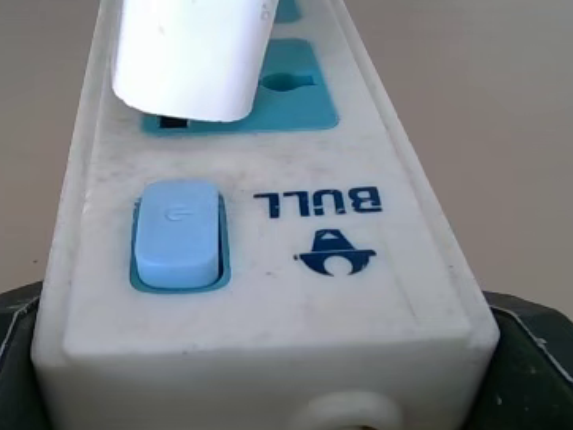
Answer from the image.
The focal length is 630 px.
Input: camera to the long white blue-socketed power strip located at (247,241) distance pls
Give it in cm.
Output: 8.2 cm
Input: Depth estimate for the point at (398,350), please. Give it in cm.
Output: 7.3 cm
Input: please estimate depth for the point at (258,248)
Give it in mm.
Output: 81 mm
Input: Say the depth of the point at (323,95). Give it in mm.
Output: 108 mm
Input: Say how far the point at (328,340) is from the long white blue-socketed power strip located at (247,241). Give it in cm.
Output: 1.8 cm
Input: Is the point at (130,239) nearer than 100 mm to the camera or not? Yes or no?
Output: Yes
